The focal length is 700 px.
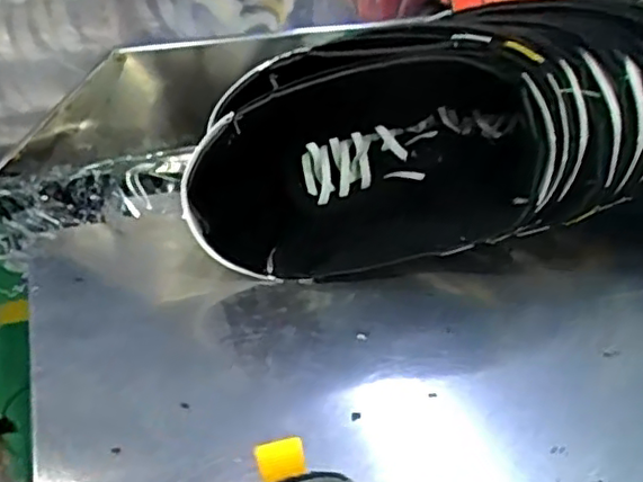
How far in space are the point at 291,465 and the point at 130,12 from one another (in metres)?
1.876

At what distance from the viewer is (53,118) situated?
52.2 cm

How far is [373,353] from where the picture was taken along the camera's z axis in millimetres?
414

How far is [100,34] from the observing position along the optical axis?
2.496 meters

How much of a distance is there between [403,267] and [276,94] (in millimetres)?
143

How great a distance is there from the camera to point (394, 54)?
1.372ft

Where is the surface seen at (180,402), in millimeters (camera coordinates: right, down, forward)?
(-76, 87, 379)

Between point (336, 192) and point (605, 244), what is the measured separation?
212 mm

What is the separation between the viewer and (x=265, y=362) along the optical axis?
40.9 centimetres

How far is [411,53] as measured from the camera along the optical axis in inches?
16.48

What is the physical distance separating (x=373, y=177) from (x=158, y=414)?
0.226m

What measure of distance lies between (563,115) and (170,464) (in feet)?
1.003

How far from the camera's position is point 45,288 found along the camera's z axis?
1.508ft

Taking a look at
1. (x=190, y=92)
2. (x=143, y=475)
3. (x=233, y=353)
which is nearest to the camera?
(x=143, y=475)

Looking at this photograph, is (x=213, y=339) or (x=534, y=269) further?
(x=534, y=269)

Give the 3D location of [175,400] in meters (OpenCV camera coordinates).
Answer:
(-0.079, 0.086, 0.380)

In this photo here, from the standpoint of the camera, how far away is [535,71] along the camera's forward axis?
428mm

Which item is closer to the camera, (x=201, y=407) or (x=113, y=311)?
(x=201, y=407)

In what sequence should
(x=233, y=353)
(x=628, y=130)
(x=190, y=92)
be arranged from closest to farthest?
(x=233, y=353), (x=628, y=130), (x=190, y=92)

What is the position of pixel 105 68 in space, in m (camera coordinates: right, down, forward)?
(-0.154, -0.123, 0.498)

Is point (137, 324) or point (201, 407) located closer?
point (201, 407)

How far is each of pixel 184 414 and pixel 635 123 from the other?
0.341 m

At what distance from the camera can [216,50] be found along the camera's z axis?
0.534m
